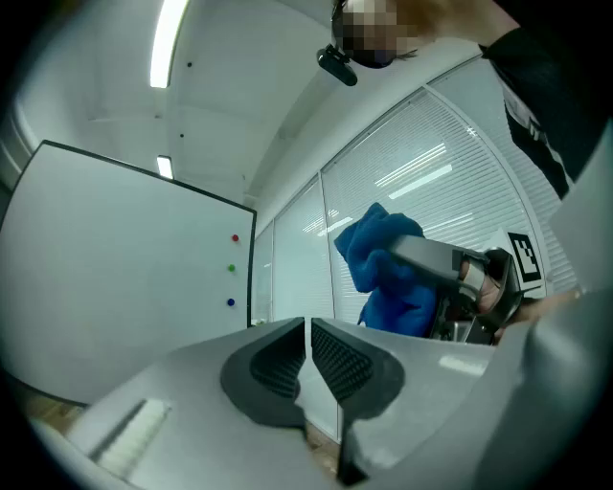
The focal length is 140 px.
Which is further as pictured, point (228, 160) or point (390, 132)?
point (228, 160)

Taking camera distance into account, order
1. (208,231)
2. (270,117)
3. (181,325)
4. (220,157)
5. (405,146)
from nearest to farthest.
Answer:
(181,325), (208,231), (405,146), (270,117), (220,157)

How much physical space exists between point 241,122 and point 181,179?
1602 millimetres

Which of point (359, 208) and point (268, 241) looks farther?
point (268, 241)

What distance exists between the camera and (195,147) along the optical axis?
158.9 centimetres

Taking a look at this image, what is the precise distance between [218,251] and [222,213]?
6.51 inches

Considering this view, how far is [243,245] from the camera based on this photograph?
2.033 ft

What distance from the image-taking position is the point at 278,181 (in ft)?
6.83

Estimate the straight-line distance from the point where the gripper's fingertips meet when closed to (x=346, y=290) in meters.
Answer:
0.82

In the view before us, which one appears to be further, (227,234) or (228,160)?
(228,160)

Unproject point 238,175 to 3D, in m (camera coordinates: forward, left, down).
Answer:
(2.267, 1.209, -1.227)

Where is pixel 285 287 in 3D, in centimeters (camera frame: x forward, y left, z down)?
(143.6, 22.2, 43.7)

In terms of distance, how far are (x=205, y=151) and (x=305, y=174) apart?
1672 millimetres

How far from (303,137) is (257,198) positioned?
60.31 inches

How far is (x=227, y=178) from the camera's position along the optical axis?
7.450 ft

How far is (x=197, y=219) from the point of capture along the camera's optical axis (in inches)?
19.21

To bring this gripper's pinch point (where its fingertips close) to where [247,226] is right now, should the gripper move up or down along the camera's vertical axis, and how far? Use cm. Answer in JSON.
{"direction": "up", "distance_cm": 14.2}

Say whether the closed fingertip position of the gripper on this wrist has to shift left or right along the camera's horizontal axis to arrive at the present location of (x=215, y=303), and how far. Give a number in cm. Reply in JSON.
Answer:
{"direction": "left", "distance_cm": 36.1}

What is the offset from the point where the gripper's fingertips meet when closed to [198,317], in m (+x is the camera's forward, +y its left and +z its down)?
(0.309, 0.403, 0.209)

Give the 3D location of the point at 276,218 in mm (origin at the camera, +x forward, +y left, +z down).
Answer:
(1910, 423, -357)

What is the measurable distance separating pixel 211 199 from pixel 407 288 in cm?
70.1

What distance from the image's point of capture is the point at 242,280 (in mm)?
581

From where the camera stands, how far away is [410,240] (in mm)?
122

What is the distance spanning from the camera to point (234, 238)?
0.59m

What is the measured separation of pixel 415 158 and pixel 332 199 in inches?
24.84

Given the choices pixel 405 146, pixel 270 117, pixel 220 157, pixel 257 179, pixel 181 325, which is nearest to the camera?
pixel 181 325

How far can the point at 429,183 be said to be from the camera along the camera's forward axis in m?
0.56
